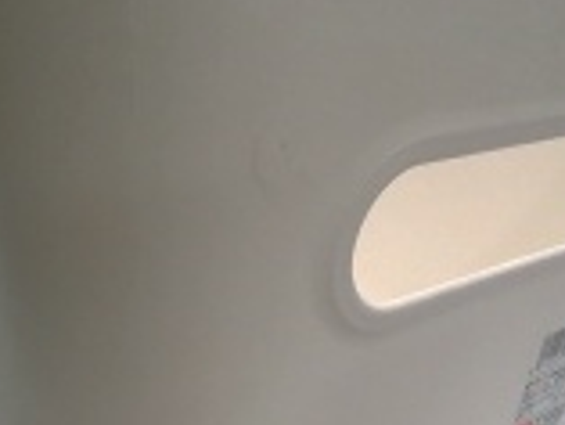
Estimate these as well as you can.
### Please tell me whether the surface at <210, 232> or the surface at <552, 189> is farther from the camera.
The surface at <552, 189>.

### Camera-to-surface at <318, 138> range?
Close to 11.9cm.

### What's the depth to the surface at <325, 23>?
11.2cm, roughly.

### Give me the depth of the surface at <59, 192>.
Maybe 11.2cm.

### Is distance camera to the surface at <221, 415> smaller than 30cm?
yes

### What's the as-the-crow-flies distance from the surface at <325, 23> to the surface at <552, 189>?
Around 14.8cm.

### In the actual world, the surface at <318, 138> is how far from the surface at <221, 415>?
I get 4.9cm.

### How far back from the lens is the surface at <80, 185>?
The depth is 11.0cm.

